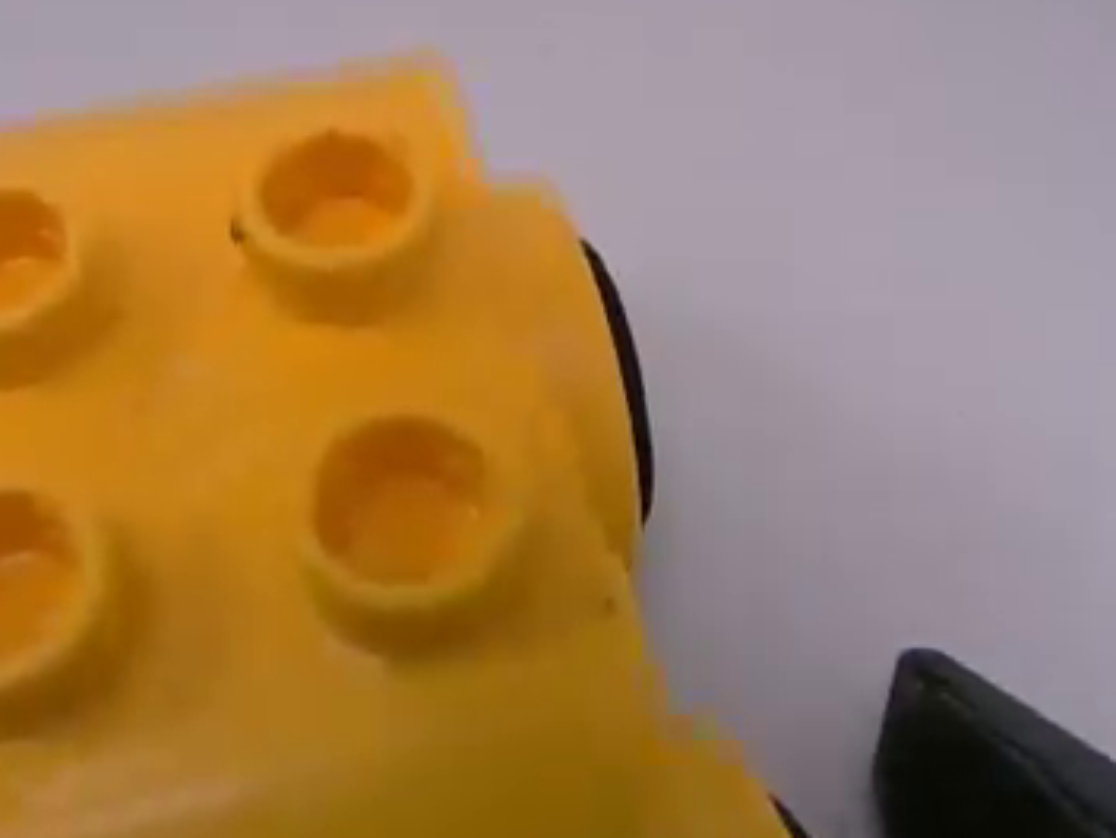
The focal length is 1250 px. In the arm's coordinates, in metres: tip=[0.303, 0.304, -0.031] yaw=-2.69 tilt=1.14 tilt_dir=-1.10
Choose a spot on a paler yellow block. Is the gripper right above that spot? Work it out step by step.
Paler yellow block: pixel (245, 694)
Spot straight below the gripper: (401, 728)
Error right in the image ≈ -0.007 m
Error up in the image ≈ -0.010 m, ignoring height (the point only appears above the landing spot because of the viewpoint)
Image right, in the arm's axes = (cos(yaw), sin(yaw)) = (cos(-2.69), sin(-2.69)) = (-0.900, -0.436)
Image up, in the arm's axes = (-sin(yaw), cos(yaw)) = (0.436, -0.900)
Move = error right × image right + error up × image up = -0.007 × (-0.900, -0.436) + (-0.010) × (0.436, -0.900) = (0.002, 0.012) m
Goal = tip + move = (0.303, 0.304) + (0.002, 0.012) = (0.305, 0.316) m
Length of the move = √(0.002² + 0.012²) = 0.012 m
Lined up (within 0.02 m)? 0.012 < 0.02, so yes
